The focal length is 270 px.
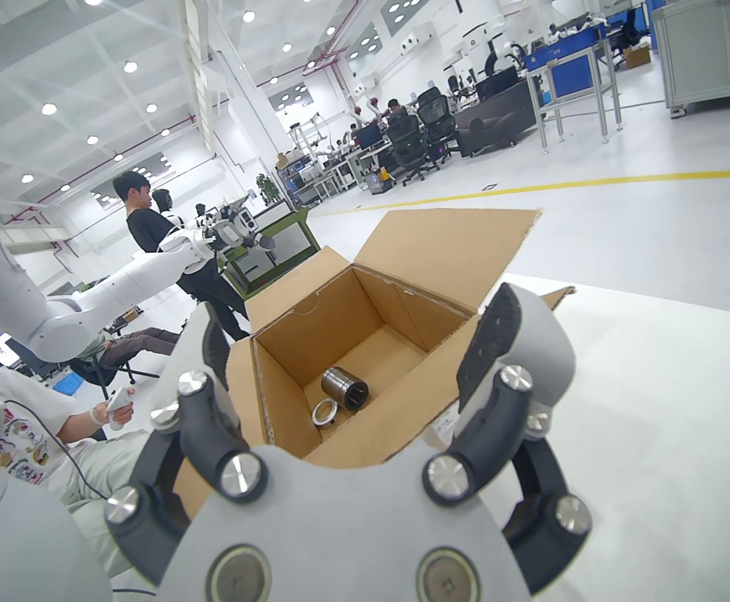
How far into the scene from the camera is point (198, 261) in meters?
0.685

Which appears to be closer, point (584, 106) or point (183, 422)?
point (183, 422)

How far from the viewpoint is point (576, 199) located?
167.2 centimetres

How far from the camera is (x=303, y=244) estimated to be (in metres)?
2.113

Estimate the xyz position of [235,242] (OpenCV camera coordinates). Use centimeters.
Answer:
(-28.9, -12.3, 67.9)

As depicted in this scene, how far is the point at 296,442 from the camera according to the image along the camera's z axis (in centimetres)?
32.8

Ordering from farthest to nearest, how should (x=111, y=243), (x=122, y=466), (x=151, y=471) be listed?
1. (x=111, y=243)
2. (x=122, y=466)
3. (x=151, y=471)

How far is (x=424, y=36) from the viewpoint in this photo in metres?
4.938

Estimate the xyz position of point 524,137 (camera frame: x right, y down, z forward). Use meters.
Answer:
(2.178, -1.934, 3.247)

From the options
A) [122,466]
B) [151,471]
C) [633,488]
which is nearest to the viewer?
[151,471]

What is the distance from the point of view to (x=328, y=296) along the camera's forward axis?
523mm

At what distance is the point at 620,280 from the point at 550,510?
4.875 feet

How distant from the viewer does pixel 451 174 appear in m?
3.480

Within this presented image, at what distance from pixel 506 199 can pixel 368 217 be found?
1.877 meters

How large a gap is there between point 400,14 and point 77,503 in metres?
7.616

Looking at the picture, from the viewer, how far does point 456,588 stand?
0.138 feet

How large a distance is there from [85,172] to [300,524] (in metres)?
7.347

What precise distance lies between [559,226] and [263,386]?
74.08 inches

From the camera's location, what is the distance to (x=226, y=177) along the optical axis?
19.126 feet

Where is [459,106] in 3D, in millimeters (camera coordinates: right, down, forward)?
(1511, -2586, 3663)

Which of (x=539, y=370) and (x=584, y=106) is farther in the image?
(x=584, y=106)

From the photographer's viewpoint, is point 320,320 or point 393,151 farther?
point 393,151

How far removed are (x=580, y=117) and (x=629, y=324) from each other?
388.3cm
